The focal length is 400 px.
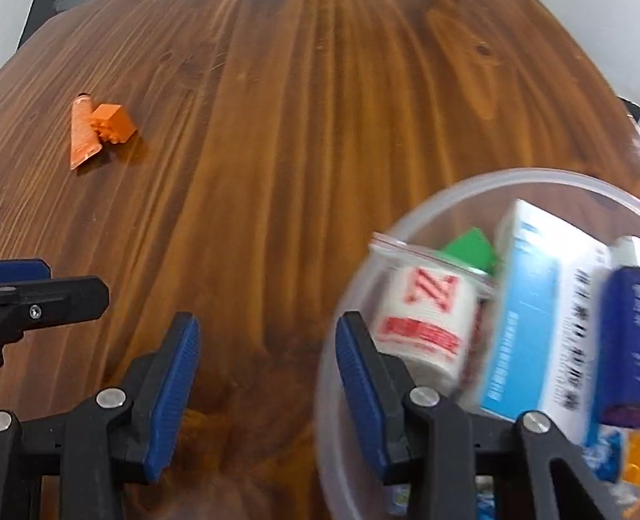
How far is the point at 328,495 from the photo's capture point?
0.437 ft

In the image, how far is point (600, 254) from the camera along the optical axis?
0.167 meters

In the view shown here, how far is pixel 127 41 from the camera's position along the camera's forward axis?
0.441m

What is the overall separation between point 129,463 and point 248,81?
1.094ft

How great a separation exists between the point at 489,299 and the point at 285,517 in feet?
0.440

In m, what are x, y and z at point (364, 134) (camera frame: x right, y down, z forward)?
(0.033, -0.088, 0.270)

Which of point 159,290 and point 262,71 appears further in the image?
point 262,71

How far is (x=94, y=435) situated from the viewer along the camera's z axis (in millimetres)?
63

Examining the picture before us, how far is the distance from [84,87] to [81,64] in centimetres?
9.3

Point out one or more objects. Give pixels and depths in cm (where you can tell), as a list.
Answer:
- blue-white box [543, 323]: 14.4 cm
- white bagged roll [425, 320]: 13.3 cm
- blue bottle [633, 349]
- green block [469, 249]: 17.3 cm

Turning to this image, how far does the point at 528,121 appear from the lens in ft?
0.839

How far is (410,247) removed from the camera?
0.173 meters

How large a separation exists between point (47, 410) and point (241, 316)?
145mm

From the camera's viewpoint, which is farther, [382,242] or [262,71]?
[262,71]

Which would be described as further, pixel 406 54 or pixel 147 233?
pixel 406 54

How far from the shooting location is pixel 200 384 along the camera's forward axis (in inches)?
7.75

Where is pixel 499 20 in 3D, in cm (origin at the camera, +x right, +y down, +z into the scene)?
(20.1, -24.3, 33.2)

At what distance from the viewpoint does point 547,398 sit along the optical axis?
127 millimetres
